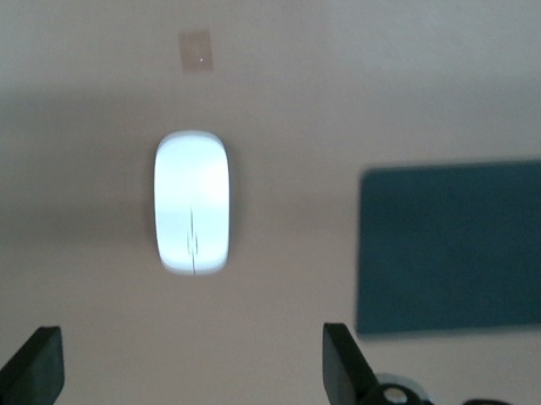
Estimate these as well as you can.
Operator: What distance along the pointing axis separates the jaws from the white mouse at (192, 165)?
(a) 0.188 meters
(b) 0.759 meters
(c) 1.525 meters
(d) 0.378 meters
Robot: a
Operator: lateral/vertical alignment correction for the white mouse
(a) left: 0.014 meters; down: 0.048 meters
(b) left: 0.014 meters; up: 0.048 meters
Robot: b
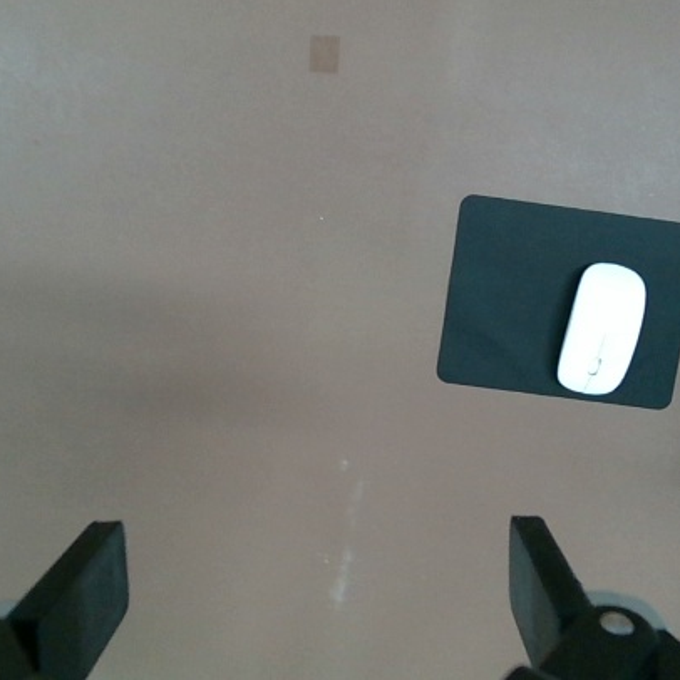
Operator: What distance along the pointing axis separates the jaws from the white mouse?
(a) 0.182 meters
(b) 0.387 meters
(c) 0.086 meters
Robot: b
